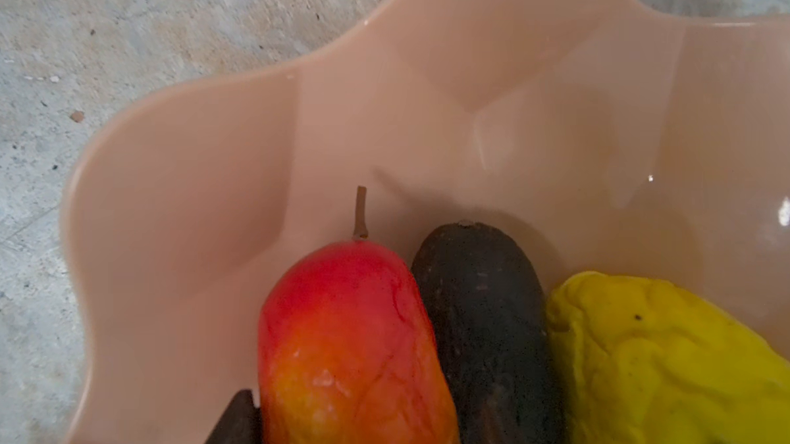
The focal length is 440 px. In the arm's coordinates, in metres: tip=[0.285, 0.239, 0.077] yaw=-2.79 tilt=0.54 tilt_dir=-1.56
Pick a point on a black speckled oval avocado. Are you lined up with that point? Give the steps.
Black speckled oval avocado: pixel (471, 268)
Spot straight below the gripper: (385, 413)
Offset right in the picture: about 0.028 m
Offset up in the picture: about 0.024 m
Picture right, in the arm's axes = (cos(yaw), sin(yaw)) = (cos(-2.79), sin(-2.79)) = (-0.939, -0.344)
Picture up, in the arm's axes = (-sin(yaw), cos(yaw)) = (0.344, -0.939)
Move = offset right * picture right + offset up * picture up = 0.028 * (-0.939, -0.344) + 0.024 * (0.344, -0.939) = (-0.018, -0.032) m
Goal = tip + move = (0.285, 0.239) + (-0.018, -0.032) = (0.267, 0.207) m
Length of the move = sqrt((-0.018)^2 + (-0.032)^2) = 0.037 m
Lined up (within 0.02 m)? 0.037 >= 0.02, so no
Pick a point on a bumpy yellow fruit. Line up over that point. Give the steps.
Bumpy yellow fruit: pixel (682, 389)
Spot straight below the gripper: (385, 413)
Offset right in the picture: about 0.070 m
Offset up in the picture: about 0.001 m
Picture right, in the arm's axes = (cos(yaw), sin(yaw)) = (cos(-2.79), sin(-2.79)) = (-0.939, -0.344)
Picture up, in the arm's axes = (-sin(yaw), cos(yaw)) = (0.344, -0.939)
Move = offset right * picture right + offset up * picture up = 0.070 * (-0.939, -0.344) + 0.001 * (0.344, -0.939) = (-0.065, -0.025) m
Goal = tip + move = (0.285, 0.239) + (-0.065, -0.025) = (0.220, 0.214) m
Length of the move = sqrt((-0.065)^2 + (-0.025)^2) = 0.070 m
Already lined up (within 0.02 m)? 0.070 >= 0.02, so no
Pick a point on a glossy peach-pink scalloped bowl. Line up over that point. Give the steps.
Glossy peach-pink scalloped bowl: pixel (660, 145)
Spot straight below the gripper: (385, 413)
Offset right in the picture: about 0.098 m
Offset up in the picture: about 0.057 m
Picture right, in the arm's axes = (cos(yaw), sin(yaw)) = (cos(-2.79), sin(-2.79)) = (-0.939, -0.344)
Picture up, in the arm's axes = (-sin(yaw), cos(yaw)) = (0.344, -0.939)
Move = offset right * picture right + offset up * picture up = 0.098 * (-0.939, -0.344) + 0.057 * (0.344, -0.939) = (-0.072, -0.087) m
Goal = tip + move = (0.285, 0.239) + (-0.072, -0.087) = (0.213, 0.152) m
Length of the move = sqrt((-0.072)^2 + (-0.087)^2) = 0.113 m
Already lined up (within 0.02 m)? 0.113 >= 0.02, so no
